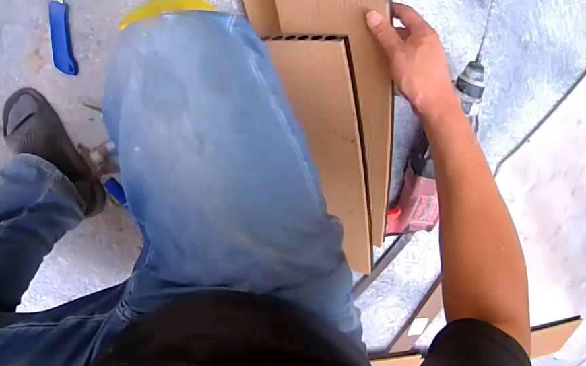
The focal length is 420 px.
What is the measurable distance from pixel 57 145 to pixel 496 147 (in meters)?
0.829

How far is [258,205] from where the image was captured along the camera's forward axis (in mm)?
373

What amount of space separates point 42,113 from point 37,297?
1.602 ft

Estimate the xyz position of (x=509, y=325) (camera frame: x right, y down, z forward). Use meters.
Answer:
(0.221, 0.133, 0.355)

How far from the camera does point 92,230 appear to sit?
2.497ft

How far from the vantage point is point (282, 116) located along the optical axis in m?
0.401

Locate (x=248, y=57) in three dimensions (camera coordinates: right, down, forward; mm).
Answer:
(-40, -122, 390)

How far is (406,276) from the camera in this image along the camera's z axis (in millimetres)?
934

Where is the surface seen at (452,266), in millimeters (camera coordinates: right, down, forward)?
(169, 83, 406)

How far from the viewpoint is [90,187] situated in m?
0.675

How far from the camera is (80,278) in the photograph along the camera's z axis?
0.815m

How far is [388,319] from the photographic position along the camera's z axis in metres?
0.998

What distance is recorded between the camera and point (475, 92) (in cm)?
62.1

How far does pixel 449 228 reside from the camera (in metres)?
0.415
